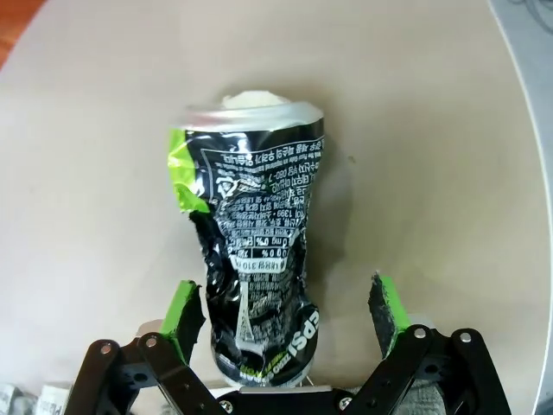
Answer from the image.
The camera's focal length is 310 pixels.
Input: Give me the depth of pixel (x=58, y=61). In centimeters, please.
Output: Around 14.7 cm.
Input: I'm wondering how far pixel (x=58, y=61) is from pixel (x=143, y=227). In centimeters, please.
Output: Around 12.3 cm.
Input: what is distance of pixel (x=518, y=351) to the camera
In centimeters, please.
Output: Around 16.3 cm.
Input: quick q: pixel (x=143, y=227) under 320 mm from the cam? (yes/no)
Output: Yes.
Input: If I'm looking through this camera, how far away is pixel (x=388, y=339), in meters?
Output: Around 0.109 m.
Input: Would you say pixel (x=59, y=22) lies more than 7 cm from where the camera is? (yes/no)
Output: Yes.
